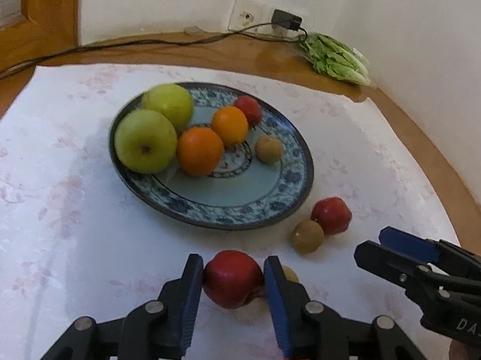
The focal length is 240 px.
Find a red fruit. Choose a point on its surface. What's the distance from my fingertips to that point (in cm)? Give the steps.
Where the fingertips would meet: pixel (232, 263), depth ≈ 13.1 cm
Red fruit: pixel (233, 276), depth ≈ 11.2 cm
Forward = object depth - fingertip depth = 11.2 - 13.1 = -1.9 cm
Right of the fingertips ≈ 0.0 cm
Down from the fingertips ≈ 0.1 cm
Straight-line distance = sqrt(forward^2 + right^2 + down^2) = sqrt((-1.9)^2 + 0.0^2 + 0.1^2) = 1.9 cm
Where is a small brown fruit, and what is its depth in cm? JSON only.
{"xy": [307, 237], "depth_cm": 16.1}
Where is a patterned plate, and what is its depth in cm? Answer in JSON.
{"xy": [246, 193], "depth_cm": 18.4}
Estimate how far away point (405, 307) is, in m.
0.167
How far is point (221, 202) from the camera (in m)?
0.173
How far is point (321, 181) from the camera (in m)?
0.225
